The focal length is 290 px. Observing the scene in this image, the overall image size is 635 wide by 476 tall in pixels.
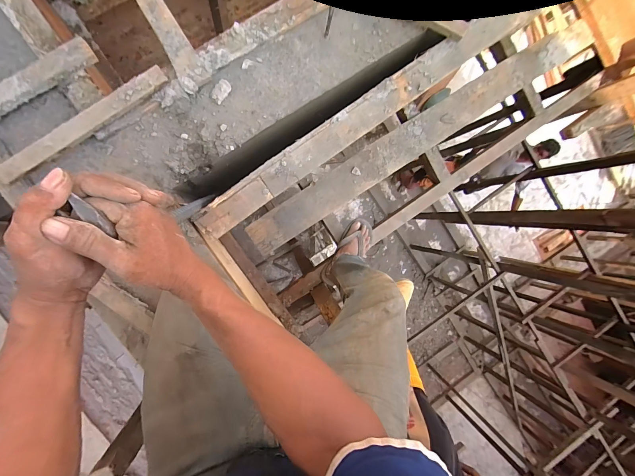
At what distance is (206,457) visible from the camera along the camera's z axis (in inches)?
15.65

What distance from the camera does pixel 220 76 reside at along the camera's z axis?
2.003ft

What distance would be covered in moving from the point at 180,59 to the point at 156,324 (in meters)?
0.503

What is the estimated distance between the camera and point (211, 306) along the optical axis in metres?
0.285

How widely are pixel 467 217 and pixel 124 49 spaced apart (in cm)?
251.3

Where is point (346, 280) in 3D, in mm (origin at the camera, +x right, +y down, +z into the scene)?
(83, 121, 828)

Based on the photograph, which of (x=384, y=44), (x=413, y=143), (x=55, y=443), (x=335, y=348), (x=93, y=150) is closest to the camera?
(x=55, y=443)

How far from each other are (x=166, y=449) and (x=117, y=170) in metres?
0.517

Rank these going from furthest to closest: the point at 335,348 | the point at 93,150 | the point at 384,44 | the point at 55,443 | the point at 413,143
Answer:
1. the point at 413,143
2. the point at 384,44
3. the point at 93,150
4. the point at 335,348
5. the point at 55,443

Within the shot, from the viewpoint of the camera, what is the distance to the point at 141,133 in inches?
23.61

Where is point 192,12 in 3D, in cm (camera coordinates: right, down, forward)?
(-66.2, -120.2, 156.2)

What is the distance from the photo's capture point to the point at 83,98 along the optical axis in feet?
1.844

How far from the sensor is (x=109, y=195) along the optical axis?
0.840ft

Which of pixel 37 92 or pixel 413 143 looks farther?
pixel 413 143

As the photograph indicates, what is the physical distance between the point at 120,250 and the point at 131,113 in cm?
47.1

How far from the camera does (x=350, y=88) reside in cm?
64.3

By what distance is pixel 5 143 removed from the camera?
1.857 ft

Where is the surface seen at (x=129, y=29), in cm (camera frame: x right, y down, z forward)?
(-90.4, -100.3, 141.3)

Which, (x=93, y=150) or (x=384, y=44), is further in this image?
(x=384, y=44)

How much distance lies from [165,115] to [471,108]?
3.401 ft

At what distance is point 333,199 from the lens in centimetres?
104.3

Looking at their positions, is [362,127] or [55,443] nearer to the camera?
[55,443]

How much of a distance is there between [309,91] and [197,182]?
0.331 m
